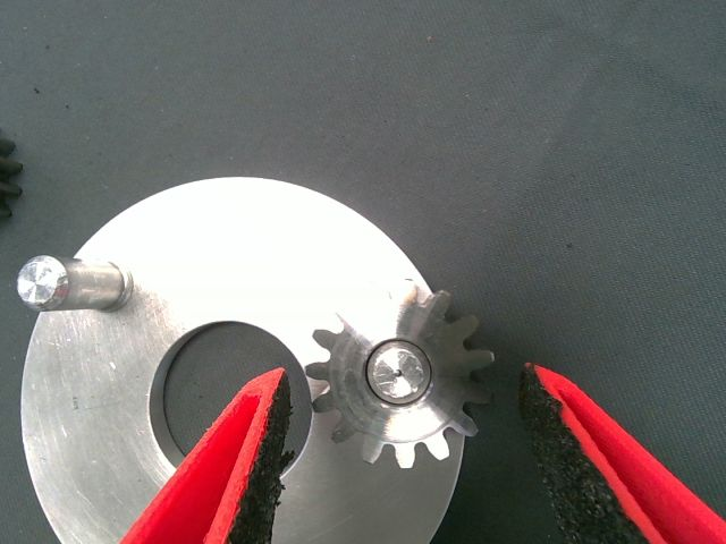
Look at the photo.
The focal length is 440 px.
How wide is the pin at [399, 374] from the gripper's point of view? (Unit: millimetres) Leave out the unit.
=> 14
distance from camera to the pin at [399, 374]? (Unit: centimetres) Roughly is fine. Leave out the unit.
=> 9
